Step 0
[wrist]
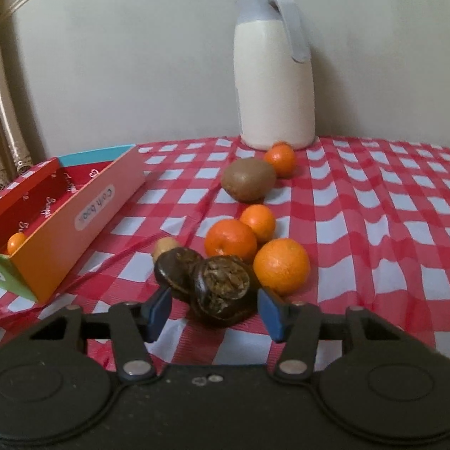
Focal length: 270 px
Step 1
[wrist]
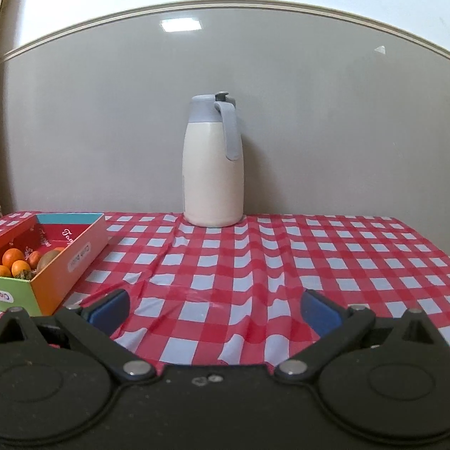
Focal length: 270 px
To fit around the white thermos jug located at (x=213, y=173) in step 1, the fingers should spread 122mm.
